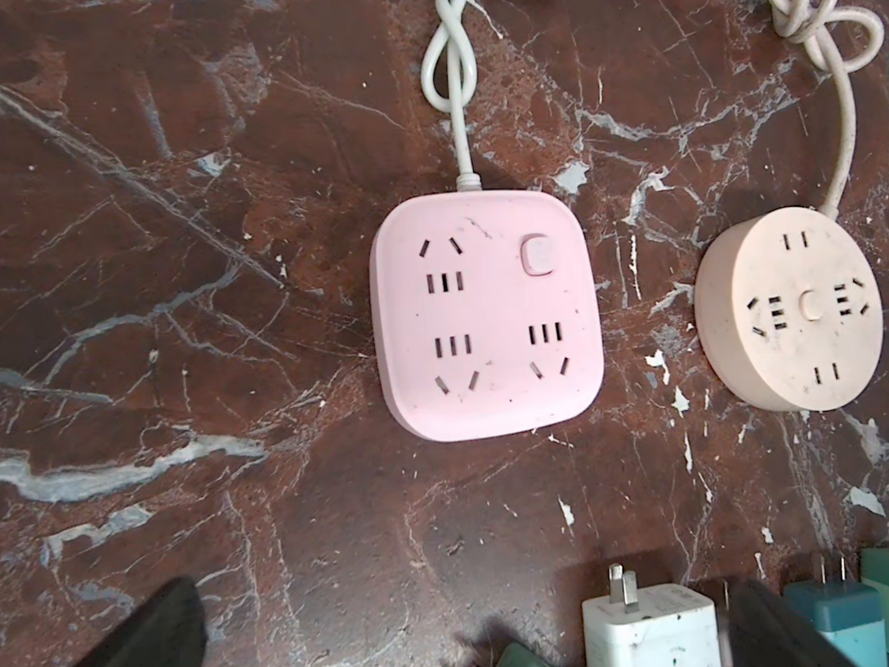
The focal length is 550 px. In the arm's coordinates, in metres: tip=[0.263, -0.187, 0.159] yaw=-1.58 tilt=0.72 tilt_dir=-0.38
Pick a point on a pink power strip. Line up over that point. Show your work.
Pink power strip: at (482, 273)
Where the gripper would land: (356, 499)
Offset right in the picture ~ 0.046 m
Offset up in the picture ~ 0.088 m
Picture right, in the arm's axes = (cos(yaw), sin(yaw)) = (cos(-1.58), sin(-1.58)) = (-0.009, -1.000)
Picture up, in the arm's axes = (-sin(yaw), cos(yaw)) = (1.000, -0.009)
Move = offset right * picture right + offset up * picture up = 0.046 * (-0.009, -1.000) + 0.088 * (1.000, -0.009) = (0.088, -0.047) m
Goal = tip + move = (0.263, -0.187) + (0.088, -0.047) = (0.351, -0.234) m
Length of the move = sqrt(0.088**2 + (-0.047)**2) = 0.100 m
Lined up before moving (within 0.02 m)? 0.100 >= 0.02, so no
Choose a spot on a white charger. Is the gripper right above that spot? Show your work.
White charger: at (650, 634)
Where the gripper would land: (356, 499)
Offset right in the picture ~ 0.120 m
Offset up in the picture ~ -0.052 m
Picture right, in the arm's axes = (cos(yaw), sin(yaw)) = (cos(-1.58), sin(-1.58)) = (-0.009, -1.000)
Picture up, in the arm's axes = (-sin(yaw), cos(yaw)) = (1.000, -0.009)
Move = offset right * picture right + offset up * picture up = 0.120 * (-0.009, -1.000) + (-0.052) * (1.000, -0.009) = (-0.053, -0.120) m
Goal = tip + move = (0.263, -0.187) + (-0.053, -0.120) = (0.210, -0.307) m
Length of the move = sqrt((-0.053)**2 + (-0.120)**2) = 0.131 m
Lined up (within 0.02 m)? 0.131 >= 0.02, so no
